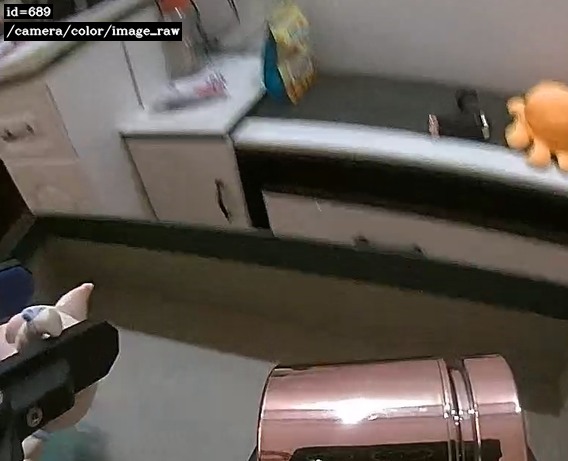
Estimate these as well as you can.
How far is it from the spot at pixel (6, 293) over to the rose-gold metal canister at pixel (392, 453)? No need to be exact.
Around 133mm.
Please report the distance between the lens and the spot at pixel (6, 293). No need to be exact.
Around 135mm.
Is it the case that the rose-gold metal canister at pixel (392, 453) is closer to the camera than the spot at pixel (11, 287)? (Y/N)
Y.
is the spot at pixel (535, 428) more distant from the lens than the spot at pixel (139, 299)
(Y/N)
N.
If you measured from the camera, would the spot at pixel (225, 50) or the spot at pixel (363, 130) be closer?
The spot at pixel (363, 130).
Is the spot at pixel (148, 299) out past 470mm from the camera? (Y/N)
N.
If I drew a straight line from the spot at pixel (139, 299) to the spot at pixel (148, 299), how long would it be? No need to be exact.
Around 6mm.
